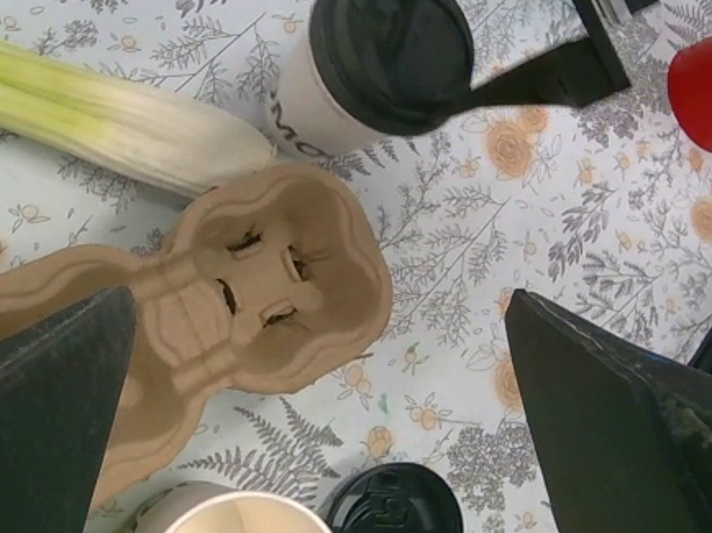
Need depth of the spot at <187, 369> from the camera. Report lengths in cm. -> 29.2 cm
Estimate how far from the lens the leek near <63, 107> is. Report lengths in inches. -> 12.5 in
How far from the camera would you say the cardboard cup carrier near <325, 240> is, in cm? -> 34.4 cm
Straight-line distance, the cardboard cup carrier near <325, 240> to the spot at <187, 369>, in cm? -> 10.0 cm
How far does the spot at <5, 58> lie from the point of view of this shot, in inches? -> 12.2 in
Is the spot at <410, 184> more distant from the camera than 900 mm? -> no
